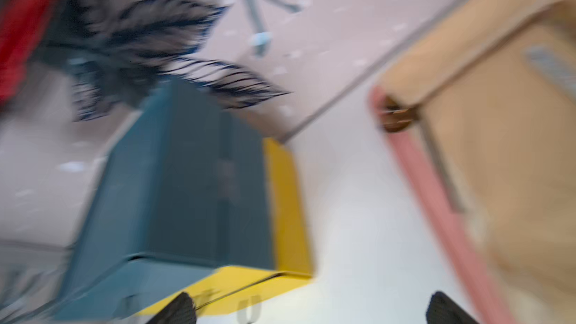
**Question:** Need to know: does aligning with the tray @ x=444, y=197 require a leftward move of the jaws? Reply YES or NO.
**Answer:** NO

**Question:** Need to know: does aligning with the chest @ x=197, y=187 require a leftward move of the jaws? Reply YES or NO.
**Answer:** YES

**Question:** Depth reading at the chest @ x=197, y=187 (inches)? No need to be exact.
**Answer:** 9 inches

